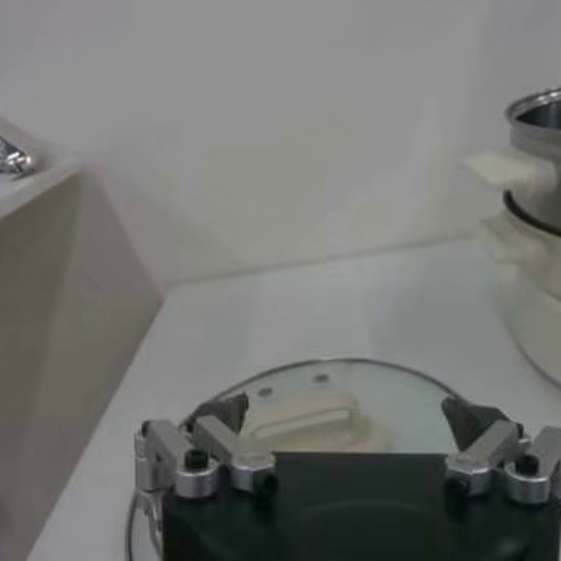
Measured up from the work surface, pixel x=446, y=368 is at 0.0 cm.
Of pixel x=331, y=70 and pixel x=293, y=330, pixel x=331, y=70 is higher.
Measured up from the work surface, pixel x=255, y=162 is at 15.8 cm.
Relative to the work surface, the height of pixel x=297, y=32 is 30.0 cm.
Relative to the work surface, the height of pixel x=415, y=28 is 28.0 cm.
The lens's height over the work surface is 30.4 cm.
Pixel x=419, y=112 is 18.3 cm above the work surface.
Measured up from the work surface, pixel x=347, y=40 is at 28.2 cm.
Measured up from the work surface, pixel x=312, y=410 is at 5.9 cm.
